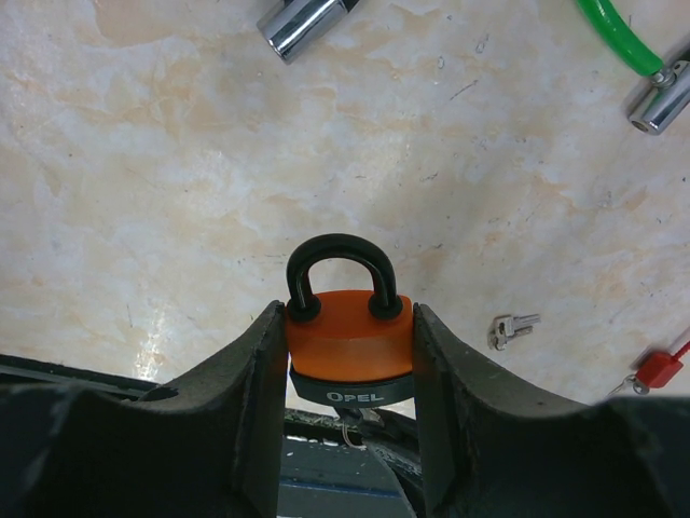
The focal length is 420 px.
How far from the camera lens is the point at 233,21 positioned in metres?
0.21

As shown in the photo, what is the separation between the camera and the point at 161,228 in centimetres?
26.4

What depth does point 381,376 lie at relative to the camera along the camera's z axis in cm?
14.2

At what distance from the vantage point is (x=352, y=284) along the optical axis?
31.0cm

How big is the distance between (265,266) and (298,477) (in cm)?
24.5

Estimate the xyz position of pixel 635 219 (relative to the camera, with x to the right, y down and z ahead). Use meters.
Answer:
(0.220, -0.031, 0.322)

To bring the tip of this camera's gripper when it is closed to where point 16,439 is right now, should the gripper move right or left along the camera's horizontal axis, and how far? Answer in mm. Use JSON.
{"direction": "left", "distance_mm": 27}

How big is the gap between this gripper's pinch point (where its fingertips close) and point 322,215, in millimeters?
139

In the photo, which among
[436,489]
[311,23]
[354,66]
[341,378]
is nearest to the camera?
[436,489]

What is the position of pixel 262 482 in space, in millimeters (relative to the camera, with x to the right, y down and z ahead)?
(-20, 52, 97)

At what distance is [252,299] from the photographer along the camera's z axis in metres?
0.30

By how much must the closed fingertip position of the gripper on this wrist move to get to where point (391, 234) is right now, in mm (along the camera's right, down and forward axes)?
(28, -36, 144)

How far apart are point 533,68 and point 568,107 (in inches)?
1.50

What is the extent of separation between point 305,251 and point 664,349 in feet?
1.45

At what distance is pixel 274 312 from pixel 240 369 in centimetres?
4.5

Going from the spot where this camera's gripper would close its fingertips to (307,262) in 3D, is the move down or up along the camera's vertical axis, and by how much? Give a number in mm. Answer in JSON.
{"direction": "up", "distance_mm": 18}

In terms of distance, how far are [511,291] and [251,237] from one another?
20.8 cm

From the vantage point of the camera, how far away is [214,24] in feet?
0.70

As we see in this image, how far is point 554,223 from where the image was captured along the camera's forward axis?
12.26 inches

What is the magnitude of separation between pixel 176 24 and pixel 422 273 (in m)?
0.22

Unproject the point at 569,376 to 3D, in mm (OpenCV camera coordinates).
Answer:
(213, 113, 407)

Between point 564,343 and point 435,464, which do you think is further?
point 564,343

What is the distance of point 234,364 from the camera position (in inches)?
3.58

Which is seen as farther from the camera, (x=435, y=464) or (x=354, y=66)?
(x=354, y=66)

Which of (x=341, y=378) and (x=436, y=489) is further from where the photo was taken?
(x=341, y=378)

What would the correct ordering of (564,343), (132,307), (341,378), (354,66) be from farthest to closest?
(564,343)
(132,307)
(354,66)
(341,378)

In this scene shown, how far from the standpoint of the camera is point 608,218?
0.32 metres
